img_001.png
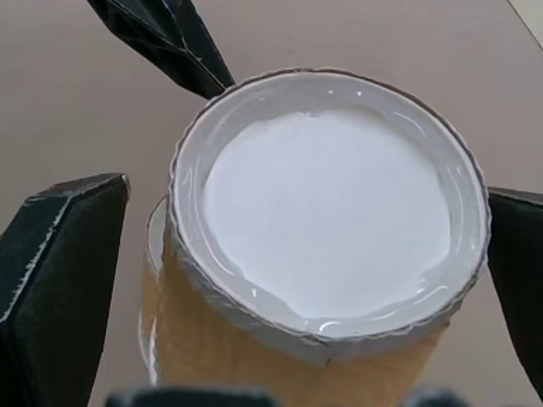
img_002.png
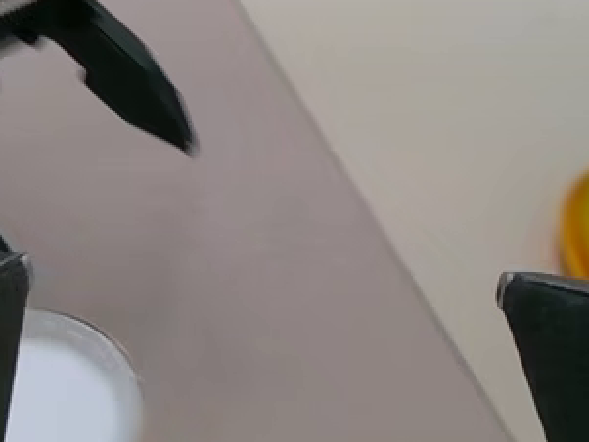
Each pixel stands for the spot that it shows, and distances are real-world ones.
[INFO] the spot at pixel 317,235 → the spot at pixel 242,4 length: 24.4 centimeters
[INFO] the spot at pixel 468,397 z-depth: 39.5 centimeters
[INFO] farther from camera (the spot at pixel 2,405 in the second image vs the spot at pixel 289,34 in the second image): the spot at pixel 289,34 in the second image
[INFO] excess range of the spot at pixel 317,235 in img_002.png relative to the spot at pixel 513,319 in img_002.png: 34.7 centimeters
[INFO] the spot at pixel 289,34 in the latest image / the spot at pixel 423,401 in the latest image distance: 31.6 centimeters
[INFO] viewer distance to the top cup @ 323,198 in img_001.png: 9.0 centimeters
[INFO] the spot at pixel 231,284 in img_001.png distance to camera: 8.0 centimeters
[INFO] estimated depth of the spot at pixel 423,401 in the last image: 38.7 centimeters
